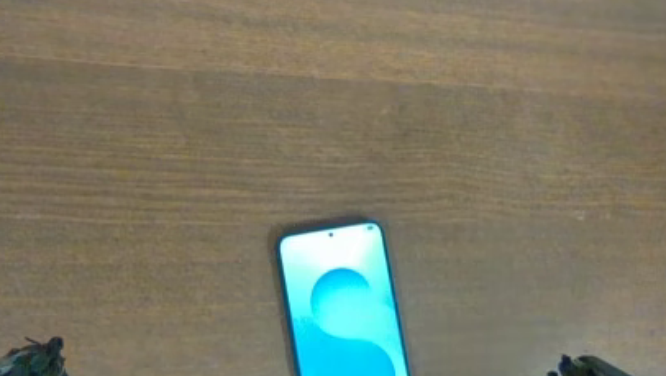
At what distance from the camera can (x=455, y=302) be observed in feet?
1.274

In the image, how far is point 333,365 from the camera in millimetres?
346

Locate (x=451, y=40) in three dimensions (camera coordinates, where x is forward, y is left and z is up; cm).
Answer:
(42.6, -9.4, 11.7)

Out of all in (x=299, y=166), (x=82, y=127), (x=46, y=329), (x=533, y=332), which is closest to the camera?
(x=46, y=329)

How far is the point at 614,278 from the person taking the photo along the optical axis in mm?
434

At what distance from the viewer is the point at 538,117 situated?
0.439m

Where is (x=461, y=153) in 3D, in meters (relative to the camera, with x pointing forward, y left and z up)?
(0.411, -0.098, 0.026)

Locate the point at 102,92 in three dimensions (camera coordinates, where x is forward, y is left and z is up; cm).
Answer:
(34.1, 14.9, 6.2)

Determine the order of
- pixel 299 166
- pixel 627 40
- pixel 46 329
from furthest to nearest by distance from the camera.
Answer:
pixel 627 40, pixel 299 166, pixel 46 329

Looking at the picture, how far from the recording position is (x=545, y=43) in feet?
1.489

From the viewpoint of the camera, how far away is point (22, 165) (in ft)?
1.047

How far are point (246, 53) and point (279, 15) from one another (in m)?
0.039

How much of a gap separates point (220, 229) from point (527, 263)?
0.234m

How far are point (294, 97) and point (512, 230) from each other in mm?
195

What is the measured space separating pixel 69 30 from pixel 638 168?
45.8 cm

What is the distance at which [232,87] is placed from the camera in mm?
367

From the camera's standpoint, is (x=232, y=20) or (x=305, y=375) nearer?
(x=305, y=375)

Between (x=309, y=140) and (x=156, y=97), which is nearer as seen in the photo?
(x=156, y=97)

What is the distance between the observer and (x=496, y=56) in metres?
0.437

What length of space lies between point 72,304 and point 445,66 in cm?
31.3

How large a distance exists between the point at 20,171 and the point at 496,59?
1.169 feet

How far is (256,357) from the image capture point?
0.341m

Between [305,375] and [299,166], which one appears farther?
[299,166]
